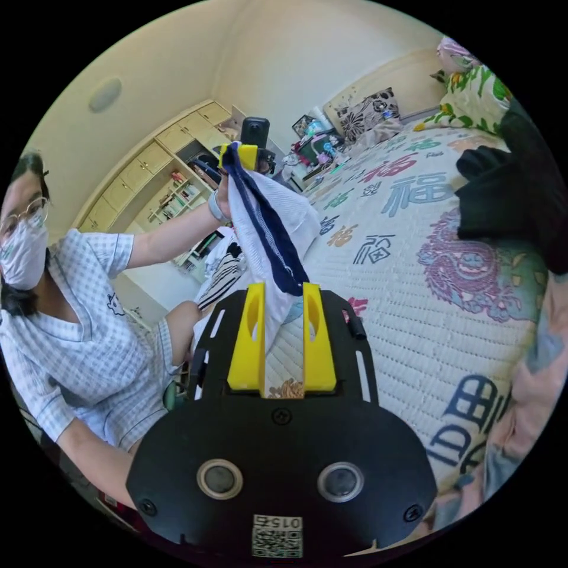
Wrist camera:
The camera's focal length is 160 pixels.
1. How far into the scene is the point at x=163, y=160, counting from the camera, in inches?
68.2 in.
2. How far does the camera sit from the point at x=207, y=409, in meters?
0.044 m.
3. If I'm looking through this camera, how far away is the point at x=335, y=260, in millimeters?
272 mm.
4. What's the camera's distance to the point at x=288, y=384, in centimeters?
17.4 cm.
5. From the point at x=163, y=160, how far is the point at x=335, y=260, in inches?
124.8 in.
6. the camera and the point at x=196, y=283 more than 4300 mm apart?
No.
